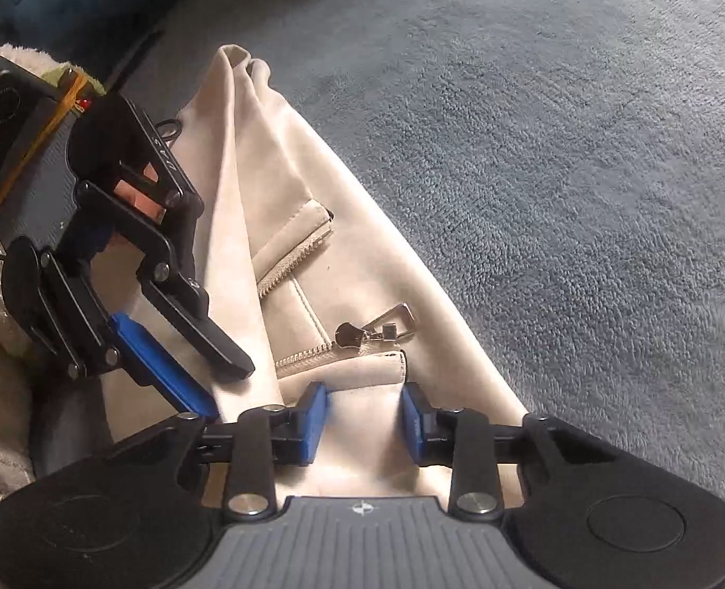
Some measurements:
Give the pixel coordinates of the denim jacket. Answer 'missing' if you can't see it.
missing
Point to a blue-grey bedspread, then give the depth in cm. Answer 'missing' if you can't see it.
(576, 148), 16.9 cm
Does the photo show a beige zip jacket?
yes
